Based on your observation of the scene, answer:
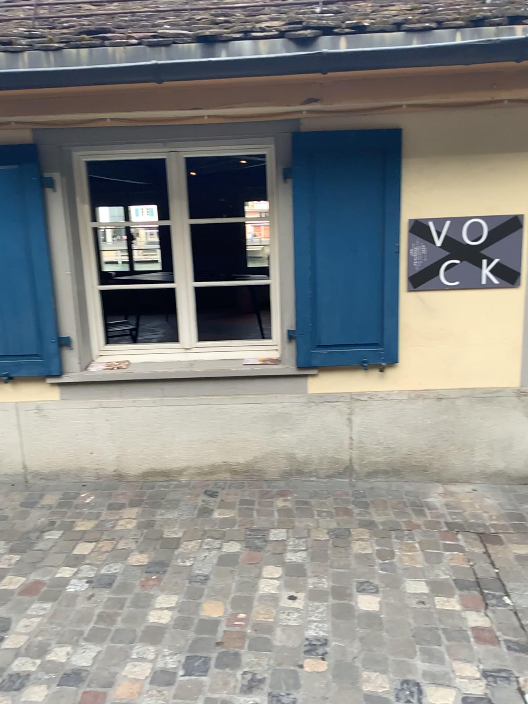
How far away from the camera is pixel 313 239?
314cm

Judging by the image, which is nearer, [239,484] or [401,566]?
[401,566]

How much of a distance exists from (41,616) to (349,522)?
1474 millimetres

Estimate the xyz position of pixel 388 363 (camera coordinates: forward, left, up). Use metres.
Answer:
(3.29, -0.71, -0.11)

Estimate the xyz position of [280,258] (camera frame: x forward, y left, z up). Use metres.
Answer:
(3.17, -0.10, 0.47)

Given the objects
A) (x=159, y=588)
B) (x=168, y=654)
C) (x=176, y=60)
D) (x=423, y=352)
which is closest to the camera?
(x=168, y=654)

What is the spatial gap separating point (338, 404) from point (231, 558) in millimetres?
1089

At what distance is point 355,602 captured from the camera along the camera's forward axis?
2340 mm

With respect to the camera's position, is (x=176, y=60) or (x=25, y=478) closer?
(x=176, y=60)

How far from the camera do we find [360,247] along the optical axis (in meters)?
3.15

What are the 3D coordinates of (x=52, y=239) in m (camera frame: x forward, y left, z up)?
(3.20, 1.16, 0.58)

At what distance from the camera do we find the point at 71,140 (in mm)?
3160

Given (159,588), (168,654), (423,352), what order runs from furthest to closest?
(423,352) > (159,588) > (168,654)

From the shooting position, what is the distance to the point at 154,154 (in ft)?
10.7

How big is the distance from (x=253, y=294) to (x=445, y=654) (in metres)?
2.14

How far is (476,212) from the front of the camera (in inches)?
123

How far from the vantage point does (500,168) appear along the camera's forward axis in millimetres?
3086

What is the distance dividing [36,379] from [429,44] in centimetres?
266

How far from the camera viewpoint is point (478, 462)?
11.2 feet

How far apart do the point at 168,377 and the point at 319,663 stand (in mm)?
1763

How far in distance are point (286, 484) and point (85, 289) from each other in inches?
64.5

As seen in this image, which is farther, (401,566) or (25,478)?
(25,478)

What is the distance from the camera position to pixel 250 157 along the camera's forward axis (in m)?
3.23
